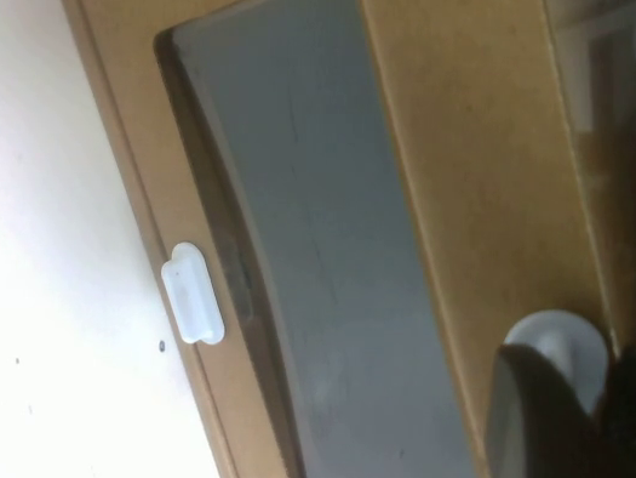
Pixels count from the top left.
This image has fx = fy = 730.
(1) The spot at (x=233, y=251) is how far from the camera?
A) 0.263 m
B) 0.383 m
Solution: A)
(2) Depth ordering question: the spot at (x=567, y=352) in front of the spot at (x=161, y=238) relative to the camera?
A) No
B) Yes
Solution: B)
(3) distance from the spot at (x=161, y=238) to the spot at (x=233, y=251)?
A) 0.029 m
B) 0.014 m
Solution: A)
(4) Does the spot at (x=212, y=17) appear deeper in the image than the spot at (x=206, y=351)?
A) No
B) Yes
Solution: A)
(5) how about the spot at (x=144, y=294), is it farther than 0.2 m from the camera
A) Yes
B) No
Solution: A)
(6) What's the range from the camera to the spot at (x=172, y=397)?
A) 0.039 m
B) 0.146 m
C) 0.076 m
D) 0.280 m
Solution: D)
(7) distance from the spot at (x=212, y=17) to the spot at (x=206, y=351)?
A) 0.122 m
B) 0.266 m
Solution: A)
(8) How far does the spot at (x=567, y=352) sit from the spot at (x=172, y=397)?
A) 0.095 m
B) 0.048 m
C) 0.188 m
Solution: C)
